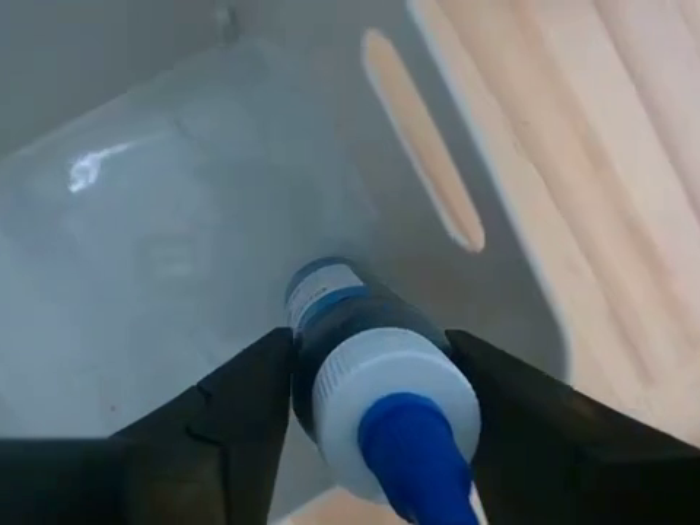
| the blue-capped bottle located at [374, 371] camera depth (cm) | 7.7 |
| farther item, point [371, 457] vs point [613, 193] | point [613, 193] |
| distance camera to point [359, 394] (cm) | 7.7 |
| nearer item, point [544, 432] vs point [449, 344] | point [544, 432] |
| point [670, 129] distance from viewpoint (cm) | 19.3 |
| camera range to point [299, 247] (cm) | 17.0 |
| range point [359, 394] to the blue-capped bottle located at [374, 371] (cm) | 0.4 |
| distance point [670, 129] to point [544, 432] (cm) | 18.0 |
